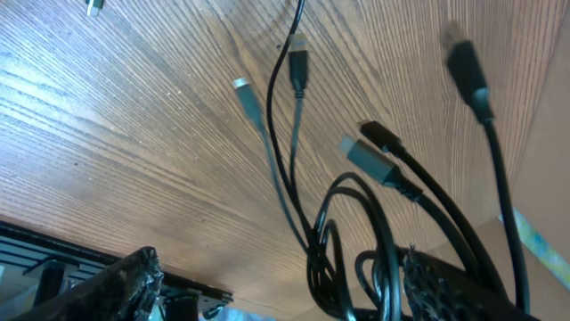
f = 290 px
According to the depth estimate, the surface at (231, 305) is 763 millimeters from the camera.
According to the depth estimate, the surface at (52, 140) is 299 millimeters from the camera.
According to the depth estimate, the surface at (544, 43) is 413 millimeters from the camera.
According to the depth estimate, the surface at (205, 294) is 624 millimeters from the camera.
